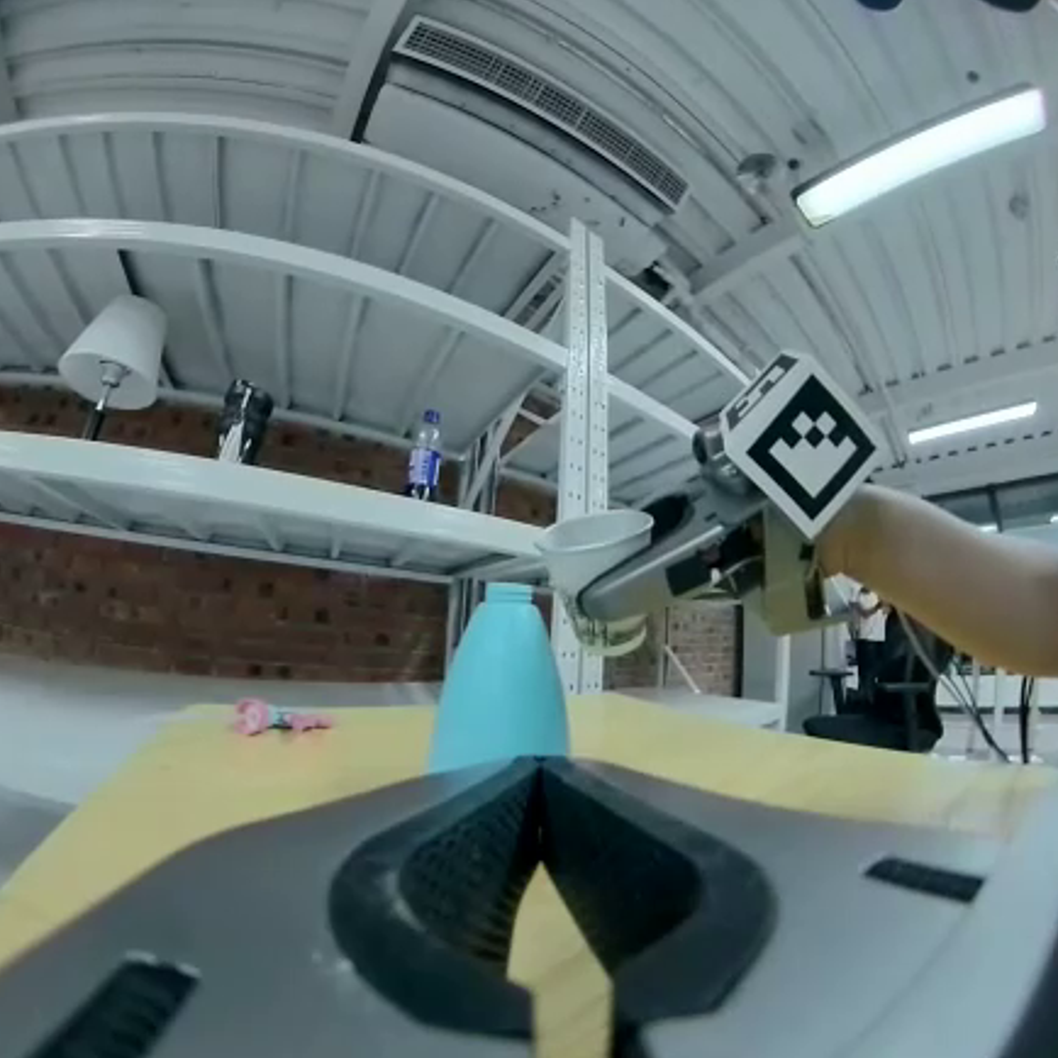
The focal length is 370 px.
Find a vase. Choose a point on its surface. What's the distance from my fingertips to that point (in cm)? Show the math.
Where the fingertips would meet: at (569, 747), depth: about 11.0 cm
Vase: at (500, 678), depth: about 17.9 cm
Ahead = object depth - fingertip depth = 17.9 - 11.0 = 6.9 cm
Right of the fingertips: about -3.0 cm
Down from the fingertips: about -0.3 cm
Total distance = sqrt(ahead^2 + right^2 + down^2) = sqrt(6.9^2 + (-3.0)^2 + (-0.3)^2) = 7.5 cm
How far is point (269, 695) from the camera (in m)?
0.712
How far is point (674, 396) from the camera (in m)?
1.428
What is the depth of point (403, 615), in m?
1.128
